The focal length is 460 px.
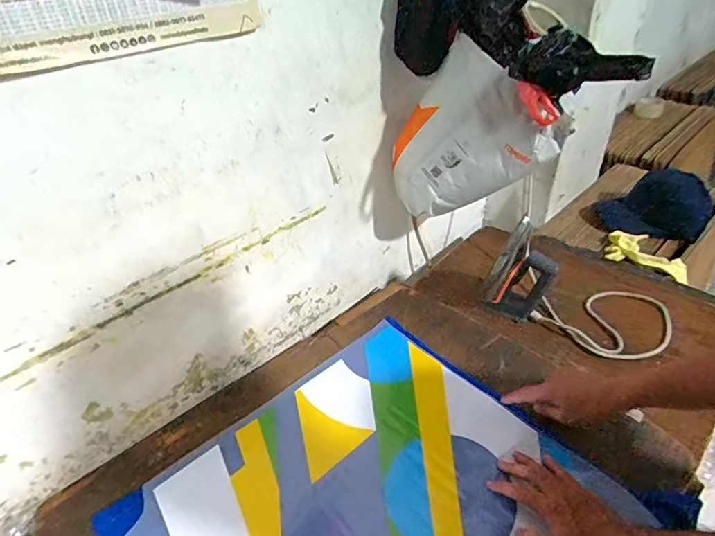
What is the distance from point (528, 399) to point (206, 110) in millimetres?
642

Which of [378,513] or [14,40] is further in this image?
[378,513]

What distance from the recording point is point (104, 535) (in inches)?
24.48

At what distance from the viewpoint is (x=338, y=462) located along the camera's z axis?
69.8 cm

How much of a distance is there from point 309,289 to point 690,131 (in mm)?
1838

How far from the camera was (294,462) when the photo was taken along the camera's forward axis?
70.4 centimetres

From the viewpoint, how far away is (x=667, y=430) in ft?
2.25

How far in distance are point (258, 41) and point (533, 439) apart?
27.42 inches

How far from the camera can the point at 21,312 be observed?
553 mm

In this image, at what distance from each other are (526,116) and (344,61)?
0.29 meters

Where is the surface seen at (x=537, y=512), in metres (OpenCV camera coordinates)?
(0.236, 0.322, 0.599)

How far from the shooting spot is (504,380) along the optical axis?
0.83m

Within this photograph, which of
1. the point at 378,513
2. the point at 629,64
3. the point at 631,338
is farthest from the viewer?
the point at 631,338

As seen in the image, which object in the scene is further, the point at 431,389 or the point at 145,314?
the point at 431,389

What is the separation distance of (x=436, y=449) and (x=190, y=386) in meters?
0.43

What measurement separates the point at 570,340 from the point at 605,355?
0.06 metres

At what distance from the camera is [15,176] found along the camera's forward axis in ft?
1.59

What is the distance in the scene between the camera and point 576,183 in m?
1.23

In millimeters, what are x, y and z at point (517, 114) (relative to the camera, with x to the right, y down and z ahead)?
(231, -222, 660)

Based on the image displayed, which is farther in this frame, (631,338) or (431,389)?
(631,338)

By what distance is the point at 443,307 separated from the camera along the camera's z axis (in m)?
0.97

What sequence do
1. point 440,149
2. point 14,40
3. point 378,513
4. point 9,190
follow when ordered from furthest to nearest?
point 440,149
point 378,513
point 9,190
point 14,40

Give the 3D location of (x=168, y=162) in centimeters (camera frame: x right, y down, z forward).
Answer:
(-24.8, -13.9, 59.8)
